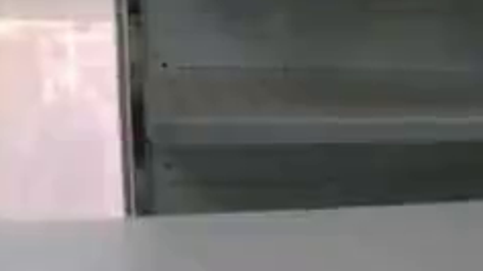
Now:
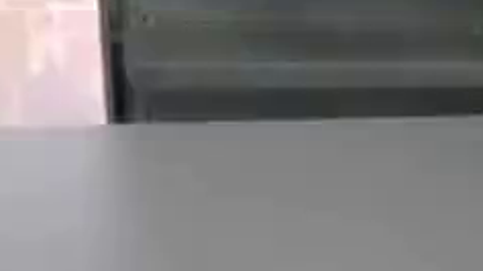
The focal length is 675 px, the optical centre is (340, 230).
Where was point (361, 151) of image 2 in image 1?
[440, 254]
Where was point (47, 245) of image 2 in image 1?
out of view
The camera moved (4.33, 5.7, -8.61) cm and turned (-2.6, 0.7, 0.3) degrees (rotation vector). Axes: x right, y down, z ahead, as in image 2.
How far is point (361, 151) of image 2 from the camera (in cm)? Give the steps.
Match in image 1: (440, 254)
Lens distortion: small
Without the rotation = (440, 254) rotated by (2.6, -0.7, -0.3) degrees = (432, 223)
Parallax in y = 223 - 151 = 72 px
Pixels from centre = 223 - 230 = -7 px
Depth = (focal length × move down - pixels from centre × move ahead) / parallax = (675 × 5.7 - (-7) × (-8.61)) / 72 = (3847.5 - 60.27) / 72 = 3787.23 / 72 = 52.6 cm
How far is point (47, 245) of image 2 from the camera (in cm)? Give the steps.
Match in image 1: out of view, so can't triangulate
Depth ≈ 34.6 cm
